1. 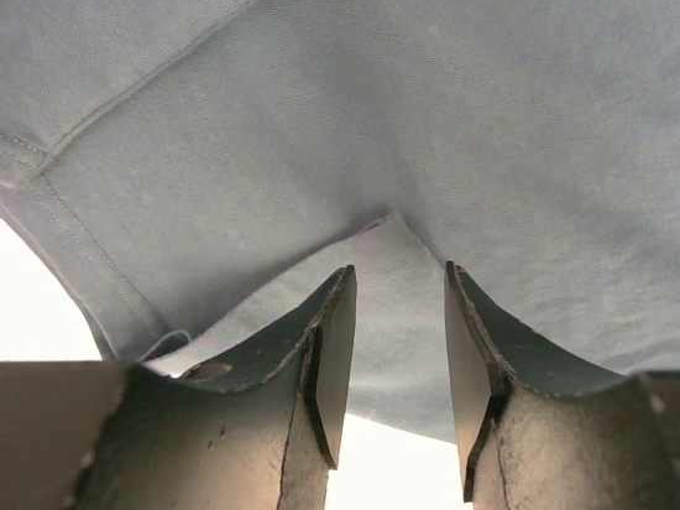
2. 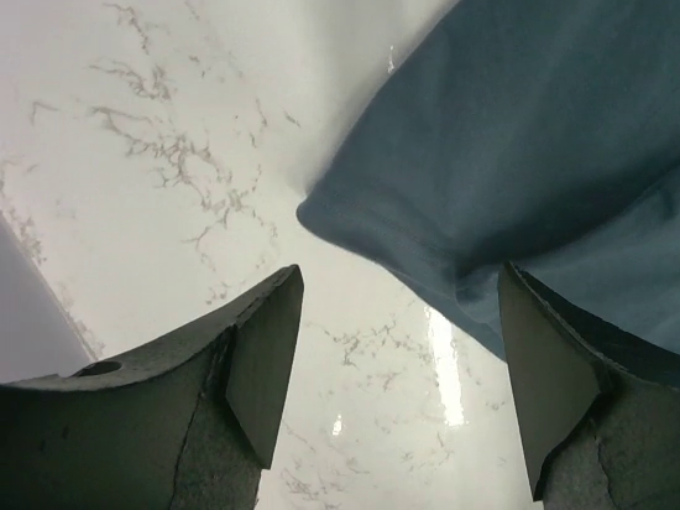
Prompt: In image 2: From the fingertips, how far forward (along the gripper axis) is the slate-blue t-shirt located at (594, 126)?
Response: ~72 millimeters.

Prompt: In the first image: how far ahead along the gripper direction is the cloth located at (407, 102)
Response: ~39 millimeters.

